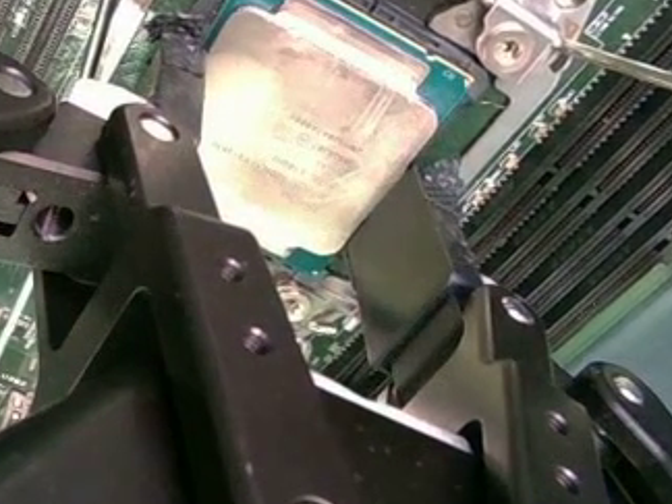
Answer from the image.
Find which of the spot at pixel (x=548, y=303) and the cpu at (x=316, y=110) lies farther from the camera.
the spot at pixel (x=548, y=303)
What's the camera's distance to the spot at pixel (x=614, y=399)? In centimeters, please. A rough figure will do.
12 centimetres
Checking: how far is the cpu at (x=316, y=110) from the spot at pixel (x=517, y=162)? In centimeters, please. A rough figure will do.
4 centimetres
Is the spot at pixel (x=517, y=162) further away from the camera than the spot at pixel (x=137, y=164)? Answer yes or no.
yes
Give the depth of the spot at pixel (x=235, y=370) relative to the camera. In centimeters, please. A rough figure will do.
7 centimetres
Is the distance from the camera to the spot at pixel (x=131, y=241) greater than the distance to the spot at pixel (x=357, y=131)? Answer yes or no.
no
how far is it the spot at pixel (x=614, y=399) to the spot at pixel (x=131, y=241)
In centimeters, please. A rough figure will do.
7 centimetres
Could you work out the distance between the spot at pixel (x=548, y=303) and the spot at pixel (x=137, y=164)? In centimeters, please. A rough figure will do.
11 centimetres
